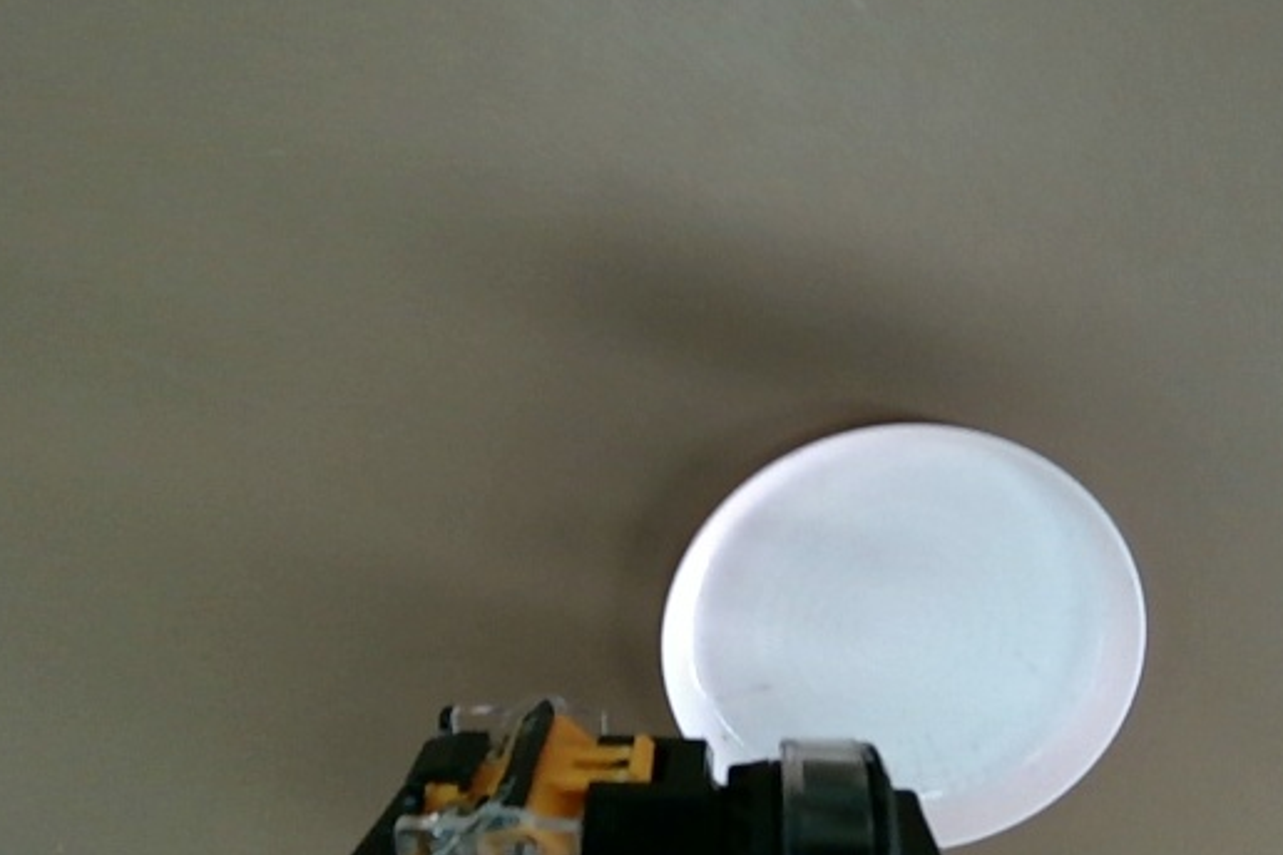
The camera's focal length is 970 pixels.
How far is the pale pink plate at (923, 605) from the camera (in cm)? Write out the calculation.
True size ≈ 18.1 cm
Edge pixels: (697, 536), (1129, 702)
Apparent size = sqrt((1129 - 697)^2 + (702 - 536)^2) = 463 px
Depth = focal length * true size / apparent size = 970 * 18.1 / 463 = 37.9 cm
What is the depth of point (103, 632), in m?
0.397
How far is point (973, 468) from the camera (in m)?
0.358
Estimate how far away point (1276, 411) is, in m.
0.354
